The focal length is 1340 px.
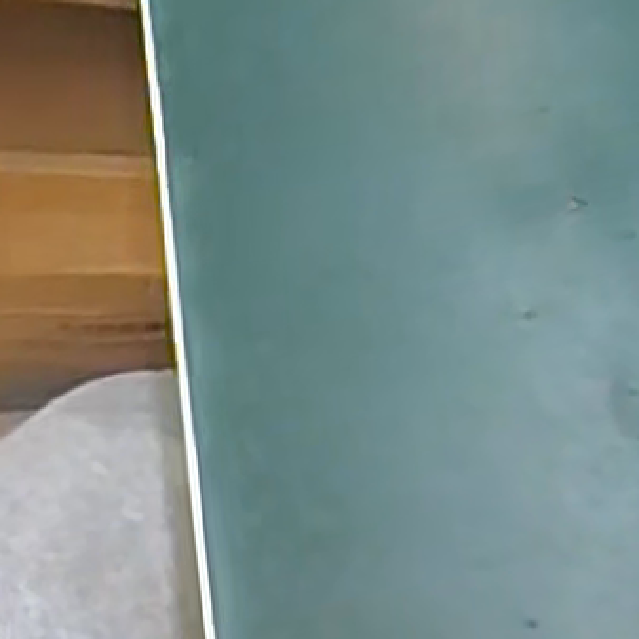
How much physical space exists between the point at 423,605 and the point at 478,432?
2.7 centimetres

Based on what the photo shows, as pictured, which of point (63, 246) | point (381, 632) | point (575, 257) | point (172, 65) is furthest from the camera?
point (63, 246)

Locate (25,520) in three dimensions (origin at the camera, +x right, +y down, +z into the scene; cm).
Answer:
(-8.7, 5.9, 40.6)

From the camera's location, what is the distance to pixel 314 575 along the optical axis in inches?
7.53

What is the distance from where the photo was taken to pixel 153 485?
41.5 centimetres

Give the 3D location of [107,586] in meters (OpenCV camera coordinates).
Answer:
(-0.061, 0.077, 0.393)

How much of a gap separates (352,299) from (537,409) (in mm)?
34

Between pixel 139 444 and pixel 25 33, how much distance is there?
1.820ft

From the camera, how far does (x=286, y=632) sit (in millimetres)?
187

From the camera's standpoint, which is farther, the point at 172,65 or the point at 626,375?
the point at 172,65

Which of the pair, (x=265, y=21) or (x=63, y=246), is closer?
(x=265, y=21)

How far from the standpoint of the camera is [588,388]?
0.197 metres

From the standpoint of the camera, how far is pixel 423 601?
18.7cm

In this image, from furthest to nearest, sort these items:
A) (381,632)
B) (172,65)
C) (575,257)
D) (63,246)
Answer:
(63,246)
(172,65)
(575,257)
(381,632)

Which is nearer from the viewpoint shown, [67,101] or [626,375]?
[626,375]

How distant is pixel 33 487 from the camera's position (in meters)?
0.416

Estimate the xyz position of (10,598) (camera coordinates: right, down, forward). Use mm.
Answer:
(-86, 78, 386)

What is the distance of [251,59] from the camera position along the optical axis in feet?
0.769

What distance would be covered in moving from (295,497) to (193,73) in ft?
0.260

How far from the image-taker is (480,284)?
20.8 centimetres

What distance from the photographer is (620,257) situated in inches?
8.12

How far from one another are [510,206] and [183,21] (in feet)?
0.225

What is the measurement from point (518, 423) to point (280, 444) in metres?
0.035
